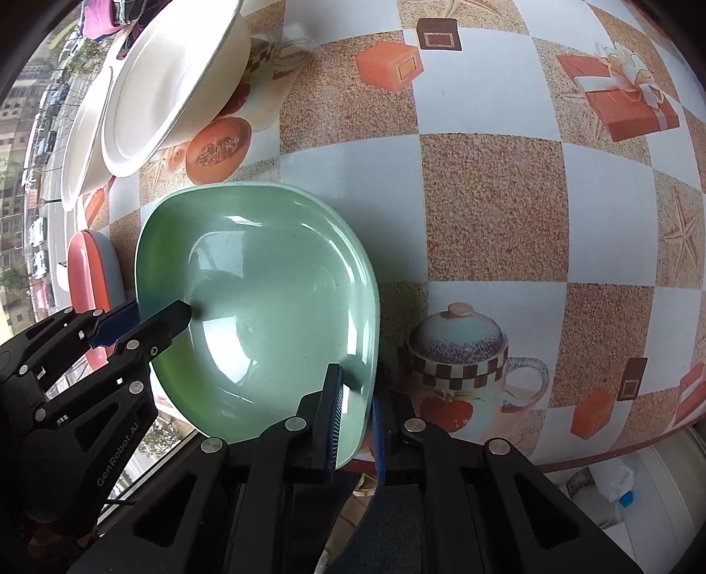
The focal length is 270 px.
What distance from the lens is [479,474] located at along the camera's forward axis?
5.8cm

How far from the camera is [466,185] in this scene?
0.392 ft

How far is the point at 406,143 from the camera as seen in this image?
0.397 ft

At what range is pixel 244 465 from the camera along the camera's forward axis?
6.0cm

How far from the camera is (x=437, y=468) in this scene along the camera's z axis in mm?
56

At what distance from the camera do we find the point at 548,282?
4.67 inches

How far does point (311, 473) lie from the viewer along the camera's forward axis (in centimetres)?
6.2

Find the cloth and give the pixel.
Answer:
(486, 230)
